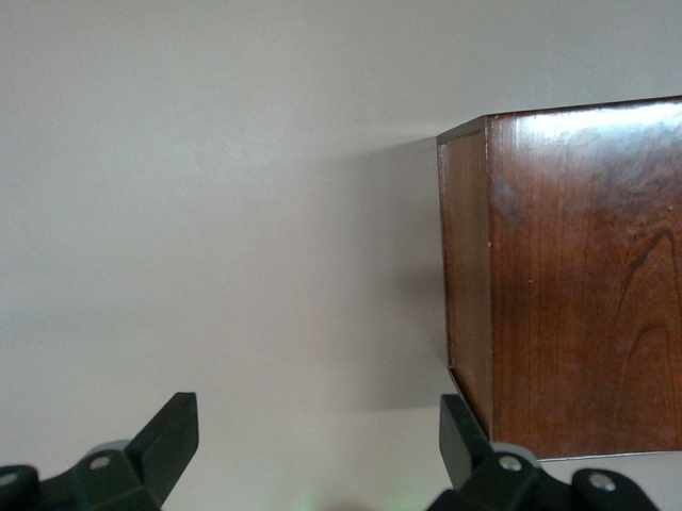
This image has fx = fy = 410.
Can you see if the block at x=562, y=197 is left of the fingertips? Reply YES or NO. NO
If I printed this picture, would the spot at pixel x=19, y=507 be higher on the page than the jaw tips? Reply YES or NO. NO
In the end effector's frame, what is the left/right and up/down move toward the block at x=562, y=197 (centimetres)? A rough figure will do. 20 to the right; 10 up
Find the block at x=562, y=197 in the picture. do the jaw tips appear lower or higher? lower
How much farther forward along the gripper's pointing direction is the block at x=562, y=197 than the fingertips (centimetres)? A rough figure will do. 21
